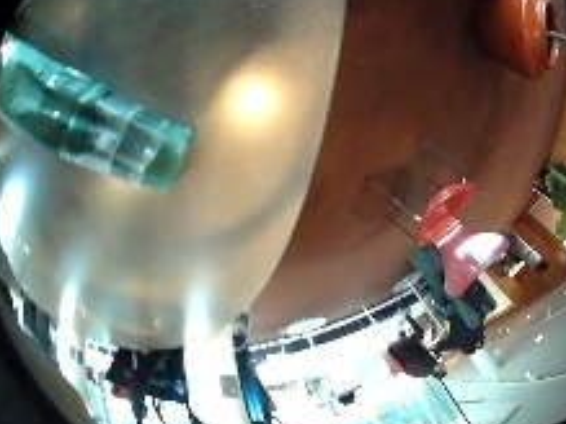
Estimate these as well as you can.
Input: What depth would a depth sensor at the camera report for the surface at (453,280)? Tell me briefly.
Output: Estimated at 809mm.
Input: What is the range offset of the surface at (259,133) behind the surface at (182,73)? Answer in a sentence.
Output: That's about 23mm.
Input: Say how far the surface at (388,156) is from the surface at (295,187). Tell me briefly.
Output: Best guess: 1157mm.
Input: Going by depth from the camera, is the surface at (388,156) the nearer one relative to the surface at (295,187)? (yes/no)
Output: no
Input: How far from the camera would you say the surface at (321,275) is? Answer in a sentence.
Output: I'd say 1764mm.
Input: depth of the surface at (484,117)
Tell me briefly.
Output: 908mm or so.
